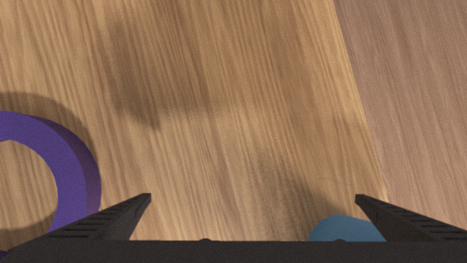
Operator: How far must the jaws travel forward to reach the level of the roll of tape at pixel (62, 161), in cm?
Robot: About 3.1 cm
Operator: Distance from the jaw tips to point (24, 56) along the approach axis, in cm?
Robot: About 6.7 cm
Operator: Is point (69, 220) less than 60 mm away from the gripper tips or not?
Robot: No
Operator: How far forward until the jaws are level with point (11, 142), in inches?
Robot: About 2.1 in
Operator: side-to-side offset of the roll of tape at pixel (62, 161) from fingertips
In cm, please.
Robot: Left by 11.6 cm
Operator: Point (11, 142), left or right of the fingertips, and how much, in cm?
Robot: Left by 16.4 cm
